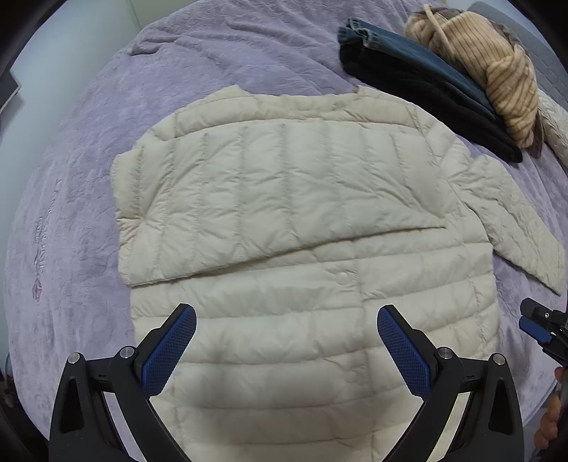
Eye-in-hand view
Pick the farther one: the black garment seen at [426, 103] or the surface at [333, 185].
The black garment seen at [426, 103]

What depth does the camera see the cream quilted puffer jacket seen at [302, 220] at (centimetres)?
17.2 cm

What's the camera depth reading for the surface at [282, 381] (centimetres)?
14.3 cm

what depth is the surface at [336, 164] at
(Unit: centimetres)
18.9 cm

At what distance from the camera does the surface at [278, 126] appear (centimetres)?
20.2 cm

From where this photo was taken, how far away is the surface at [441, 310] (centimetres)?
15.4 cm

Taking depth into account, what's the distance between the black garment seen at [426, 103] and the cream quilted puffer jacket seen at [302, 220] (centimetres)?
33.7 cm

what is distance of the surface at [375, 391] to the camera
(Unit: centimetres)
13.7 cm

